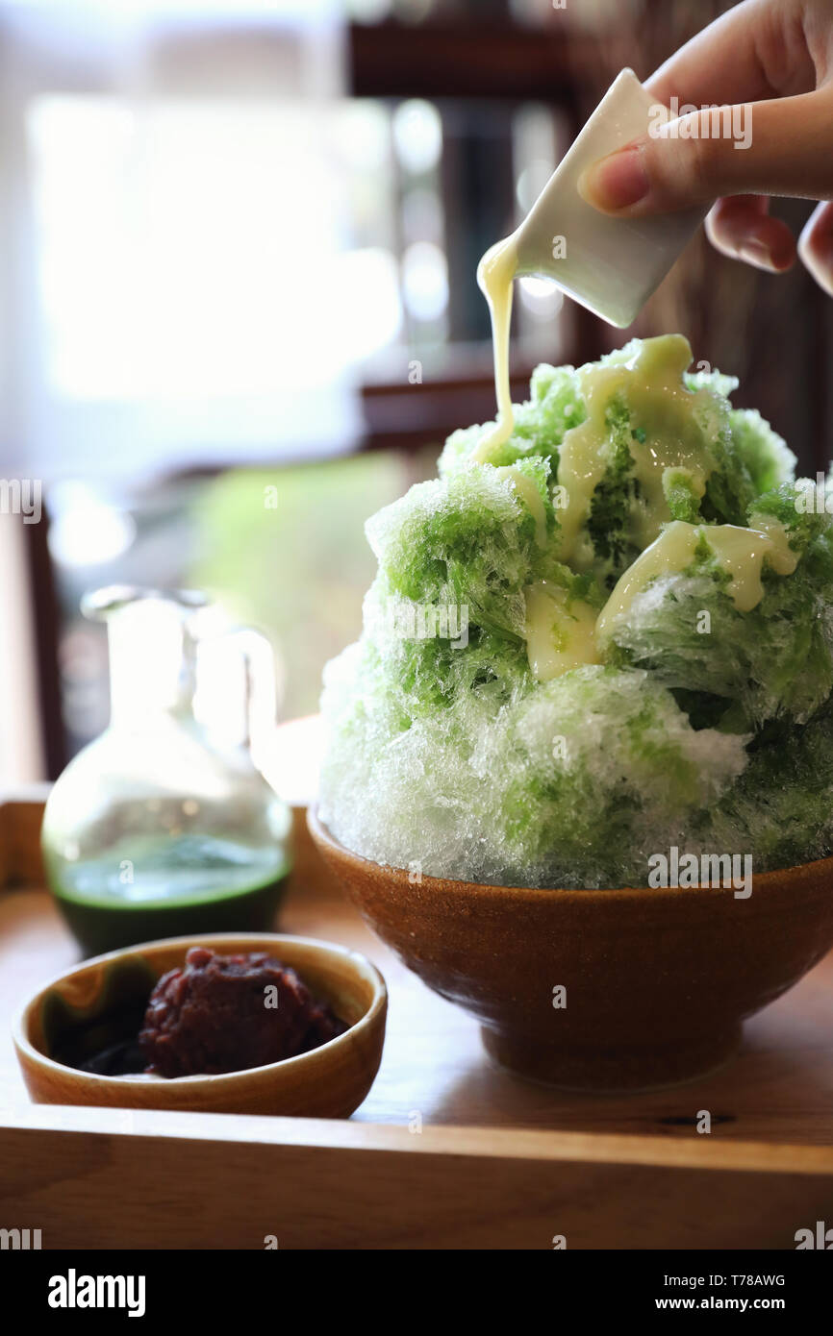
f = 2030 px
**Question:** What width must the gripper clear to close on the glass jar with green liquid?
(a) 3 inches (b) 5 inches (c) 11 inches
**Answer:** (a) 3 inches

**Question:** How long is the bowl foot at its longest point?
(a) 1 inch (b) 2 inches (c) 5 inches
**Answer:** (b) 2 inches

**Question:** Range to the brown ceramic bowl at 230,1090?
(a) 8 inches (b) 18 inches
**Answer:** (b) 18 inches

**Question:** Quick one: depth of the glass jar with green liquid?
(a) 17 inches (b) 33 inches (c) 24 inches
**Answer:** (c) 24 inches

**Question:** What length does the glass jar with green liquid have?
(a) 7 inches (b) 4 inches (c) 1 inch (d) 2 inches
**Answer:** (b) 4 inches

